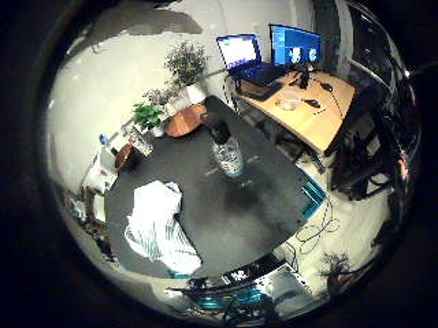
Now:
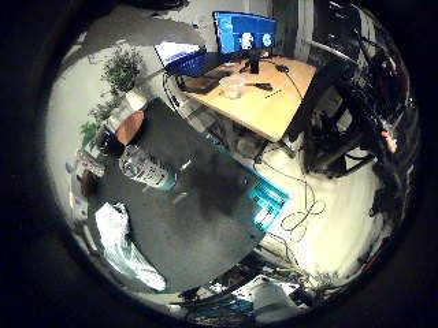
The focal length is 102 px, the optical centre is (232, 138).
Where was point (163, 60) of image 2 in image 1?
[227, 64]
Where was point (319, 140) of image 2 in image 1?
[349, 160]
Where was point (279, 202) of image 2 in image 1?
[319, 200]
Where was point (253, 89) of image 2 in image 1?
[304, 104]
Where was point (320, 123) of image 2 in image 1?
[353, 144]
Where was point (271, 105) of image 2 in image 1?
[319, 121]
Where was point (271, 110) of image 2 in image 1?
[319, 126]
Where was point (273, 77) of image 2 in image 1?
[319, 94]
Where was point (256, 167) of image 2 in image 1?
hidden
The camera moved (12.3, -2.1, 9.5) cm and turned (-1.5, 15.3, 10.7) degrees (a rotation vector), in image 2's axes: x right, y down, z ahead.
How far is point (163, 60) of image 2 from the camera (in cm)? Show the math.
Match in image 1: (227, 64)
Lens distortion: too large to triangulate
Depth by eye ~ 40.0 cm
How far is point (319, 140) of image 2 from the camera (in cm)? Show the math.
Match in image 1: (349, 160)
Lens distortion: too large to triangulate
Depth by eye ~ 93.1 cm
